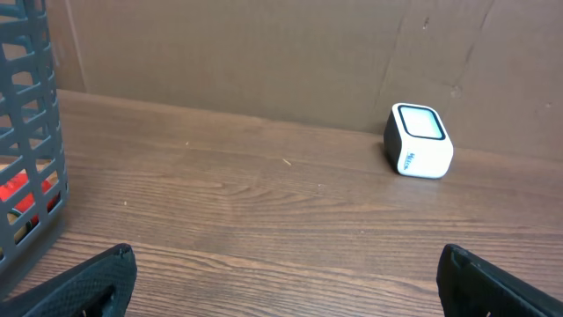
The lateral shift required before the jaws line up with the basket located at (x=33, y=185) is 19 cm to the left.
The basket located at (x=33, y=185) lies ahead of the gripper tips, along the gripper axis, by 12 cm.
